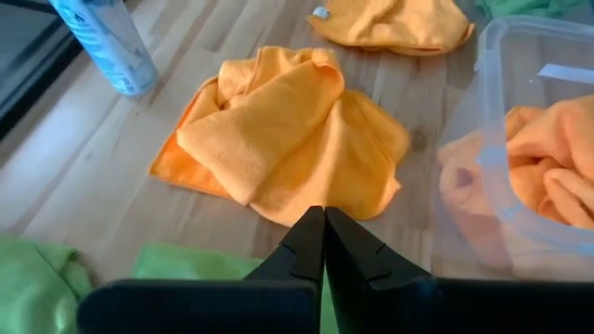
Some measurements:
What's the camera depth reading for the orange towel at column 289, row 130? Answer: 31.8 cm
Please work out how wide the orange towel at column 289, row 130 is. Answer: 24.9 cm
